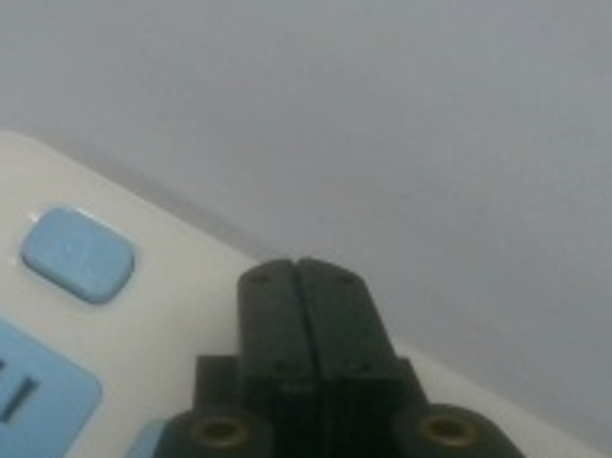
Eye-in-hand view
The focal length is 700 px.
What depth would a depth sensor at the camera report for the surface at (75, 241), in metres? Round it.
Around 0.11 m.
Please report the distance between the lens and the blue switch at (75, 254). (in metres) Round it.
Around 0.11 m.
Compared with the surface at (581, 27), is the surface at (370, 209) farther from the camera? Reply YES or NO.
NO.
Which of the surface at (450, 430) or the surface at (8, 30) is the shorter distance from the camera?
The surface at (450, 430).
